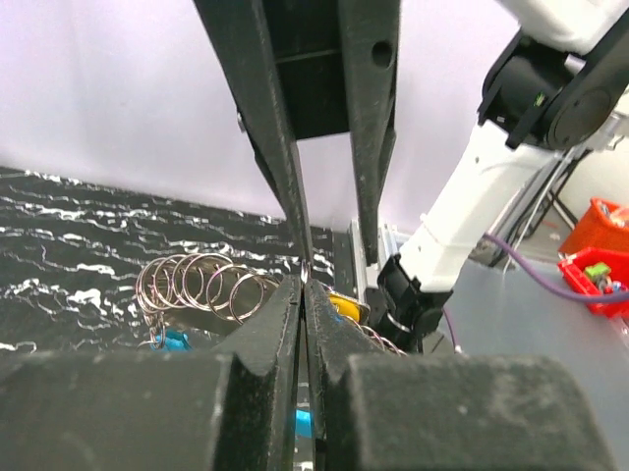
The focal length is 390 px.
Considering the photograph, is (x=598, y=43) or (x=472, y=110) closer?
(x=598, y=43)

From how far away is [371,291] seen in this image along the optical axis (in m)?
0.643

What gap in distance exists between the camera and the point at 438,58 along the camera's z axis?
1.936 feet

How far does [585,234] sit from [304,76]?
2.647 meters

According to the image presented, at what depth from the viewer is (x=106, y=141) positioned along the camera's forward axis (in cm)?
67.9

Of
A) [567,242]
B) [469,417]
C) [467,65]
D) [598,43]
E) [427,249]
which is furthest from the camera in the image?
[567,242]

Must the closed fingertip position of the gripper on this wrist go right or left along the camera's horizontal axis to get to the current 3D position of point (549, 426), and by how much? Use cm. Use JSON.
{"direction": "right", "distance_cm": 2.1}

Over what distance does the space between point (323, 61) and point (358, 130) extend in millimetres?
34

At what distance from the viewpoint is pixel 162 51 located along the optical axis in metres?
0.582

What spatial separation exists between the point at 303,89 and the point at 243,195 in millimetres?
591

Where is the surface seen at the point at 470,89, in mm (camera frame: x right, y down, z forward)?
(264, -241, 618)

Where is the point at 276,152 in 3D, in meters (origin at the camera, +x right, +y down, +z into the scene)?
(-0.012, -0.034, 0.150)

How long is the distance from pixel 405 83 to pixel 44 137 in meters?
0.637

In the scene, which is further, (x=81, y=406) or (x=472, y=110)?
(x=472, y=110)

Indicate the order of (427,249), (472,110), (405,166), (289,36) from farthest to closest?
(405,166) → (472,110) → (427,249) → (289,36)

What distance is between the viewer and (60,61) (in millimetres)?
597

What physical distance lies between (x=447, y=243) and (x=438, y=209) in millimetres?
40

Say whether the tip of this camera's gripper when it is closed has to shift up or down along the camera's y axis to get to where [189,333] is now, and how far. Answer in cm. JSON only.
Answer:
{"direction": "down", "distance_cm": 10.9}

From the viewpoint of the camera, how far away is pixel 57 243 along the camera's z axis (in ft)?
1.886

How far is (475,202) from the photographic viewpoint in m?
0.396

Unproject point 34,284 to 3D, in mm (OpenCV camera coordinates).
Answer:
(-366, 61, 512)

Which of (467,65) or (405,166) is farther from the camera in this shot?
(405,166)

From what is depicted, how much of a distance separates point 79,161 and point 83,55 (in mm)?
198

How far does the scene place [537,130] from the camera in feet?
1.085

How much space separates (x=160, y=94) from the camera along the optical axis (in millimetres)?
624

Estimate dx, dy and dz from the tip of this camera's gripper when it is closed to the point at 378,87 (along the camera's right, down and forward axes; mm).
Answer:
(28, -74, -8)

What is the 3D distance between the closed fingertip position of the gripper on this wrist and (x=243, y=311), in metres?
0.424
